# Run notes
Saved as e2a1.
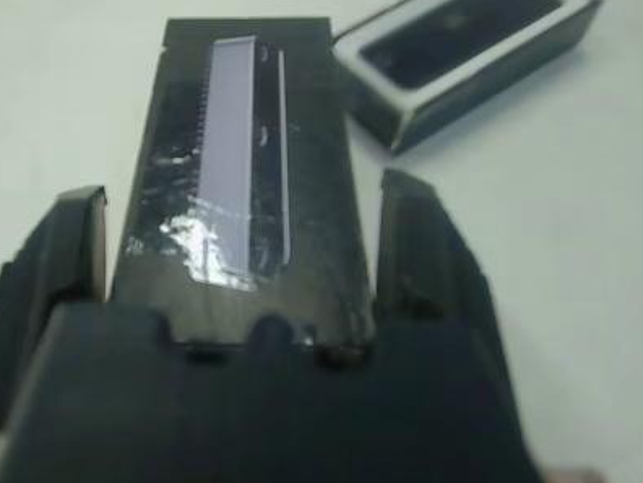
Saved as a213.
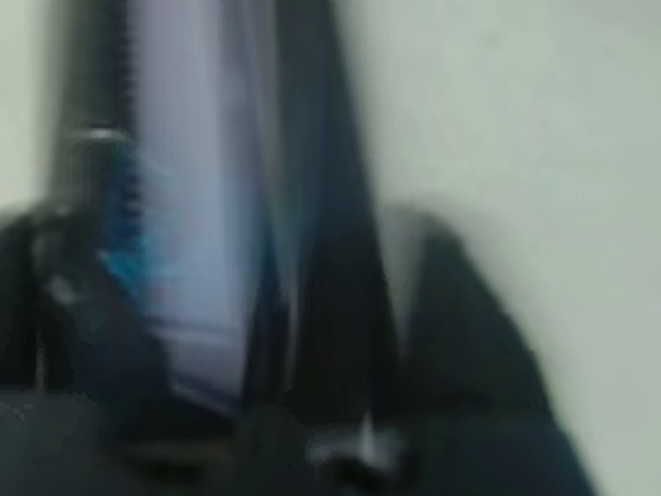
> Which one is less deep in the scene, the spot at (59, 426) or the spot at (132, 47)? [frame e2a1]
spot at (59, 426)
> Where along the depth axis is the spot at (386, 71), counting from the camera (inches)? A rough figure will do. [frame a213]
8
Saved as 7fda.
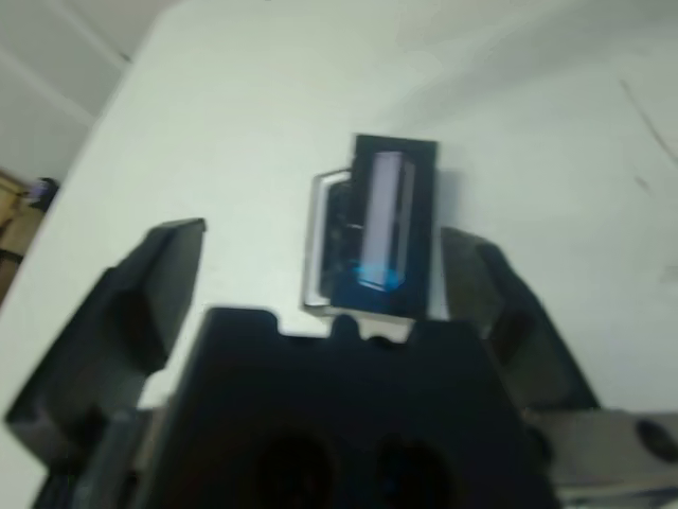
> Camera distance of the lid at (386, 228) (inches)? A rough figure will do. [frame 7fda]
7
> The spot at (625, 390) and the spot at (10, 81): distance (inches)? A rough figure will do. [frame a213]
6
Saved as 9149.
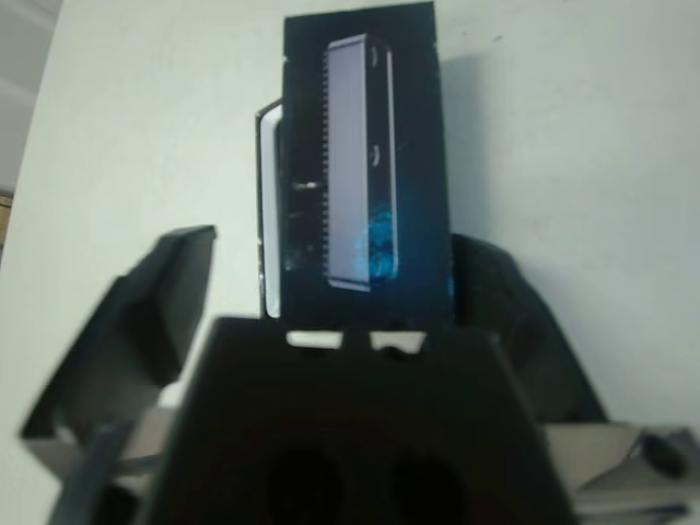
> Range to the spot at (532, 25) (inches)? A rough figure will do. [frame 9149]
5
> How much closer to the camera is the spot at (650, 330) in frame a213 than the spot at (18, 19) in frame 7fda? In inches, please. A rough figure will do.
65
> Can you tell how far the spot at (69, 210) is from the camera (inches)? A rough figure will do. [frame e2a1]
3
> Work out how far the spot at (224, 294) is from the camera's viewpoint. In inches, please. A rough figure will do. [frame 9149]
7
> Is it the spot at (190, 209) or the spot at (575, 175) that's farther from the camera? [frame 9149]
spot at (190, 209)
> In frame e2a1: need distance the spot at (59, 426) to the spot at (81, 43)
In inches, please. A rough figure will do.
8
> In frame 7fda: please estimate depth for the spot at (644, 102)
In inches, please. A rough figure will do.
7
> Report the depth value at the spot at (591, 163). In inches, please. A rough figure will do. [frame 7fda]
7
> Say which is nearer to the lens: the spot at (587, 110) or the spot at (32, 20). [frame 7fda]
spot at (587, 110)
